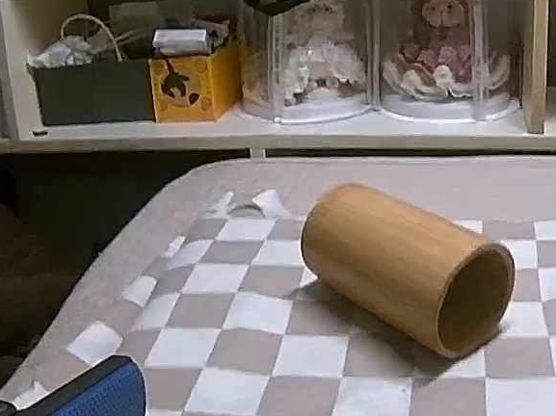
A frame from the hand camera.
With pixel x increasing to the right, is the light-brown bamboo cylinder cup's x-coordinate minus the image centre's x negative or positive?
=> positive
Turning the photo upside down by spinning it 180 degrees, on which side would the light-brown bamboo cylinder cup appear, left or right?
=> left
